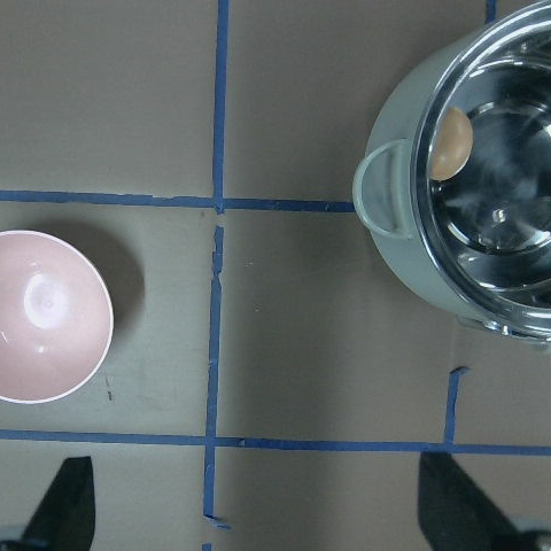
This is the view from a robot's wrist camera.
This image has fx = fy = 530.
lateral correction for the bowl at 25,310	left: 19 centimeters
range to the tan egg at 454,142 from gripper tips	36 centimeters
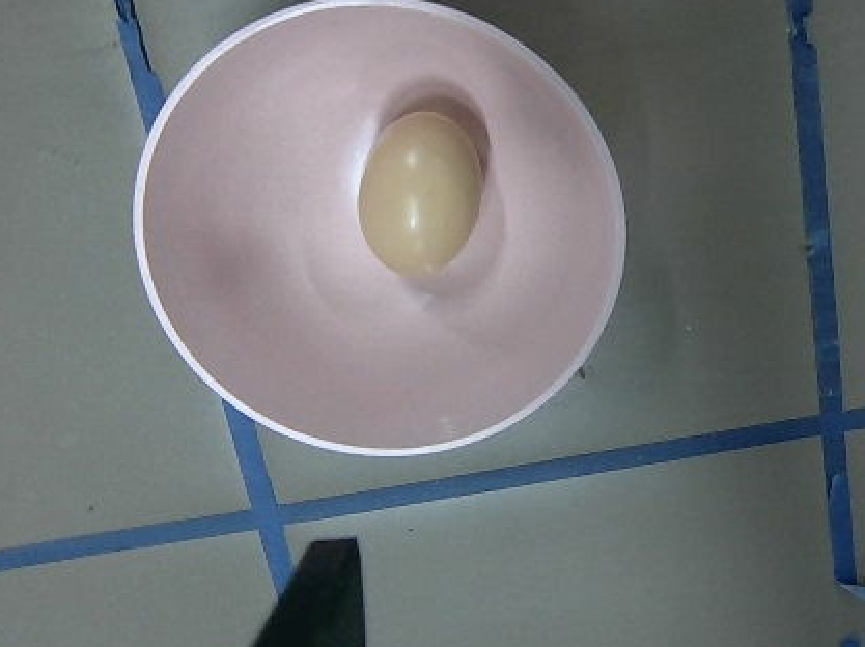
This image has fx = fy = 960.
lateral correction for the tan egg at 417,202	left: 6 centimeters
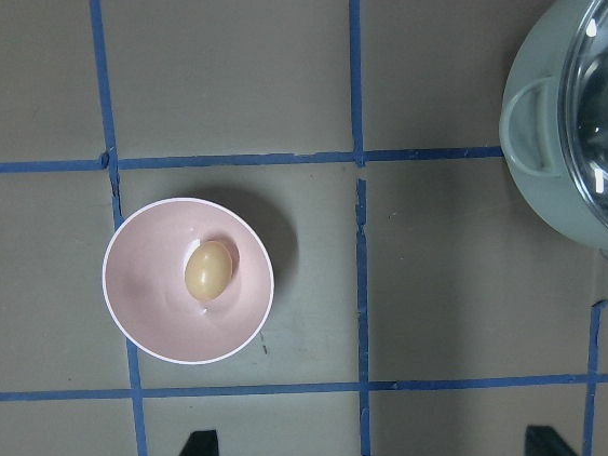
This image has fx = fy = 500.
lateral correction for the bowl at 178,329	left: 15 centimeters
